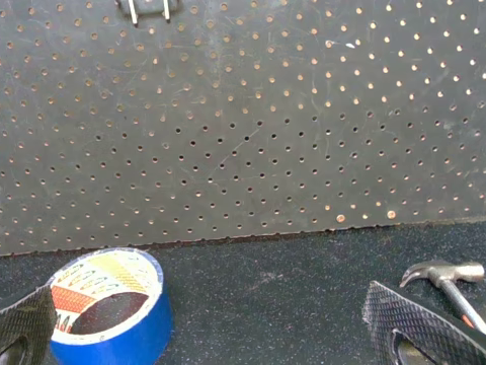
Relative to the hammer at 441,272, is the tape roll at 129,339 up or down in the image? Answer: Down
In the picture, is the tape roll at 129,339 further left or further right than the hammer at 441,272? Answer: Left
Suppose the gripper extends 120 mm forward. Do the fingertips end up short of the point level with the tape roll at 129,339? Answer: No
